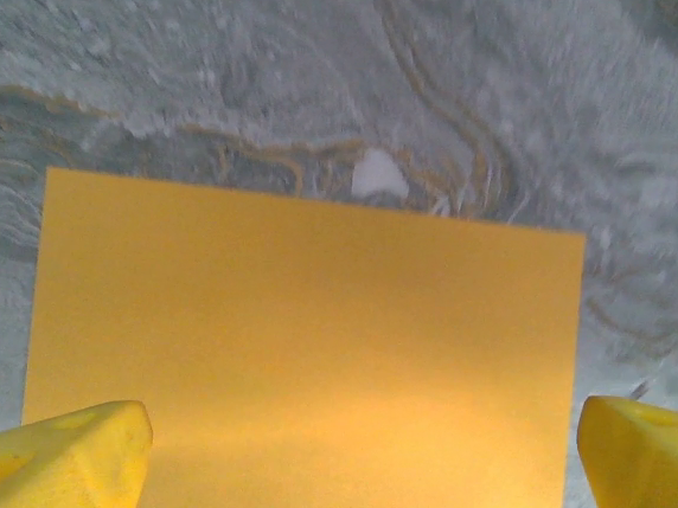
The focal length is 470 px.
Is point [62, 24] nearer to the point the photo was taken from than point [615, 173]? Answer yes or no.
Yes.
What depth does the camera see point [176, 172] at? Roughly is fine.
Around 149 mm.
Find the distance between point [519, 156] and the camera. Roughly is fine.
Around 181 mm.
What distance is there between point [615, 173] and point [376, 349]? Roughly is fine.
Around 128 mm.
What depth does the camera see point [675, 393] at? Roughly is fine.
Around 205 mm.
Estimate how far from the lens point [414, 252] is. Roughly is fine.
Around 170 mm.
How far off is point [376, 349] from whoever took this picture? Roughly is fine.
Around 167 mm.
